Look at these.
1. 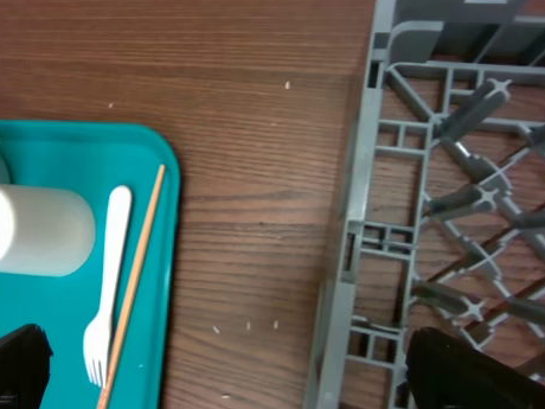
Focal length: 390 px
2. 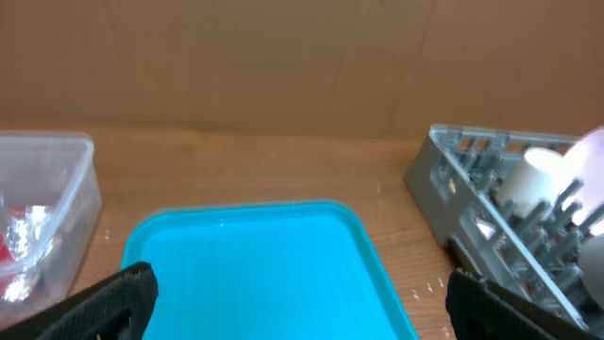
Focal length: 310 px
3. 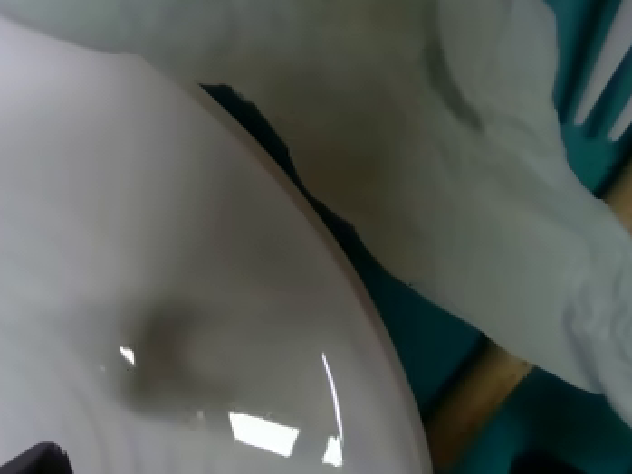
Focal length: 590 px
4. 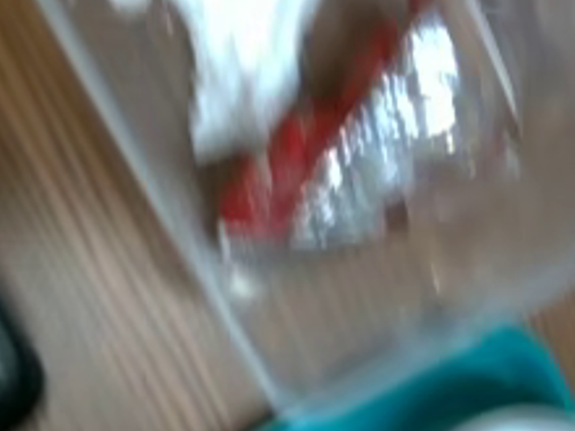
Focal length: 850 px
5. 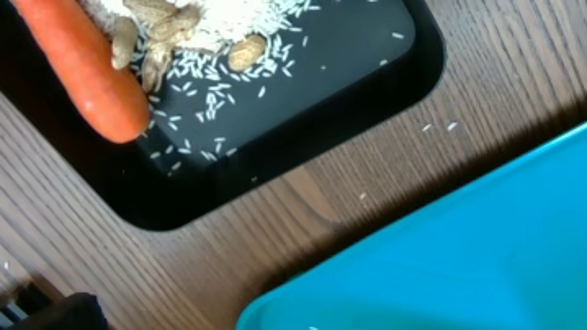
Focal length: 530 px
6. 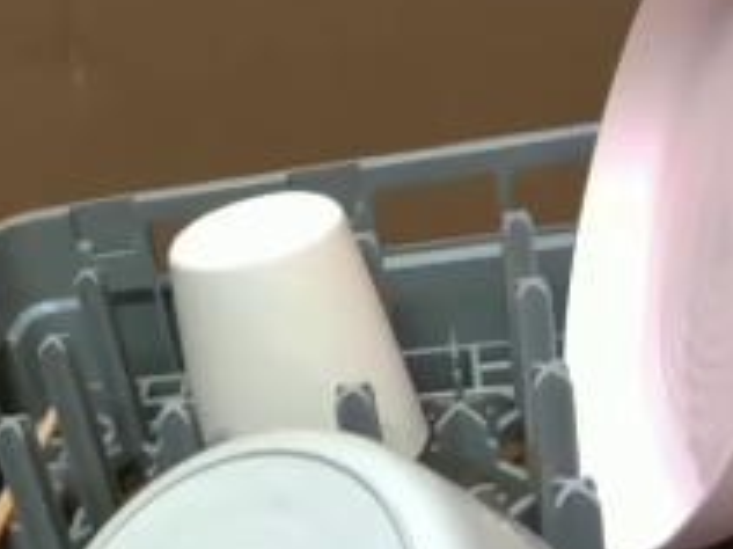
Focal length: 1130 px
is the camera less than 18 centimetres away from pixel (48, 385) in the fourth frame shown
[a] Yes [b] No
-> b
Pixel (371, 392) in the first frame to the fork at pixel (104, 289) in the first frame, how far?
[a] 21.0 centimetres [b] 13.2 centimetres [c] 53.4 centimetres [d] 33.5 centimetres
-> a
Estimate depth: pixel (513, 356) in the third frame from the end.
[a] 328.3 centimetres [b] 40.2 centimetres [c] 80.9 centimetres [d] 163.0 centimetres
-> b
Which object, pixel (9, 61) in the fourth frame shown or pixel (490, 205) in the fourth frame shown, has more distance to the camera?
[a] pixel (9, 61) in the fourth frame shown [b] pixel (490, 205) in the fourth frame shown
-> b
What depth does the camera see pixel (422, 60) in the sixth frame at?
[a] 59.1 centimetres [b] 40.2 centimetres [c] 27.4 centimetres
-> a
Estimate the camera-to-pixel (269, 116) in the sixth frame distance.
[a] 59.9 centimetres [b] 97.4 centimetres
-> a
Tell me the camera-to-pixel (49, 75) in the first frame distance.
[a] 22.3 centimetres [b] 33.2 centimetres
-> b
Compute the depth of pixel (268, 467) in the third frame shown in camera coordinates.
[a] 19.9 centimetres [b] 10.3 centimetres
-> b
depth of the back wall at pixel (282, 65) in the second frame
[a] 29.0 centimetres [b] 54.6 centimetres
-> b
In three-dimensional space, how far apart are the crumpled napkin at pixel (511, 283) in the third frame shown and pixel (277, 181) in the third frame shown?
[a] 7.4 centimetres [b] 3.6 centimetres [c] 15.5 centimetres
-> b
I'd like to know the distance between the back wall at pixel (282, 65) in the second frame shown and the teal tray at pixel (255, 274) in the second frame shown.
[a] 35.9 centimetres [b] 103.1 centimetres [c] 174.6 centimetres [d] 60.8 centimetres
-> a
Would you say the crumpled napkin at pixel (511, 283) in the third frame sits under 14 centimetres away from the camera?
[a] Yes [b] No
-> a
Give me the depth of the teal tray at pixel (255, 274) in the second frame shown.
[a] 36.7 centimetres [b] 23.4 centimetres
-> a
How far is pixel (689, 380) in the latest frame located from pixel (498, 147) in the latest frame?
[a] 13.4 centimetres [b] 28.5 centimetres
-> a
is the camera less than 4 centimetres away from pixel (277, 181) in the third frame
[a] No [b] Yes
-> a
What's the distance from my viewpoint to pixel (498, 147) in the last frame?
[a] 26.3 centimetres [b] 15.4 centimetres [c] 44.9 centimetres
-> c
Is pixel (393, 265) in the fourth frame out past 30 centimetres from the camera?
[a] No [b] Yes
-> b
